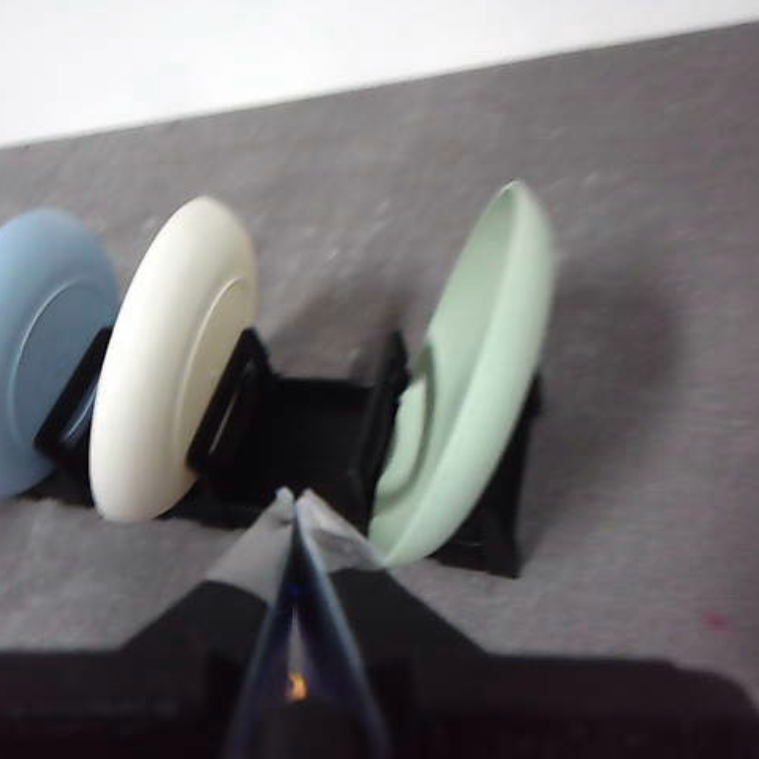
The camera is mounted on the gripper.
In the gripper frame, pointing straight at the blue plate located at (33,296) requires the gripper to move down.
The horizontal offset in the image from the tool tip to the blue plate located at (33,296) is 157 millimeters left.
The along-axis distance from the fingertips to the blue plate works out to 301 millimeters.
